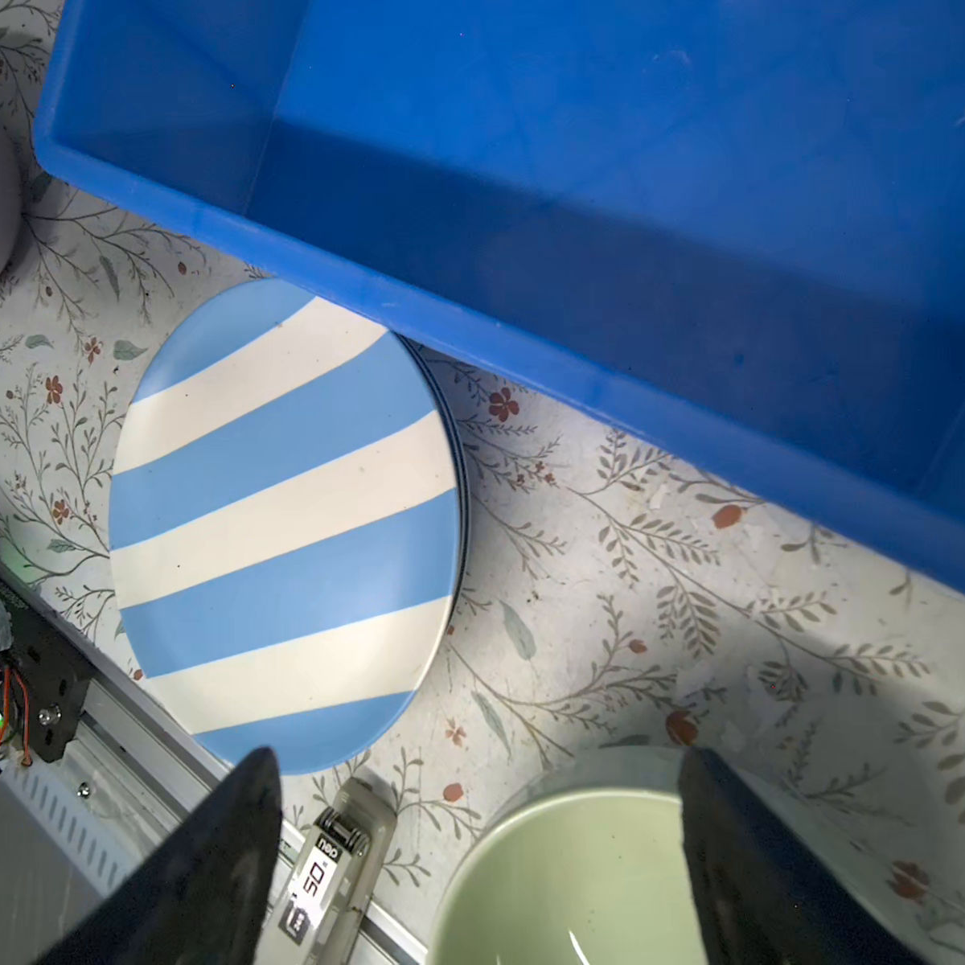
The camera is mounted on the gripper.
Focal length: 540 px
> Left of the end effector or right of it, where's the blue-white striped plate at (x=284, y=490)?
Left
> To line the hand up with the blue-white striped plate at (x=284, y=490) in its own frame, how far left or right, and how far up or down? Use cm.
Left: 8.8 cm, down: 3.0 cm
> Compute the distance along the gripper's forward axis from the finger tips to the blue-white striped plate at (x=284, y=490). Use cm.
15.4 cm
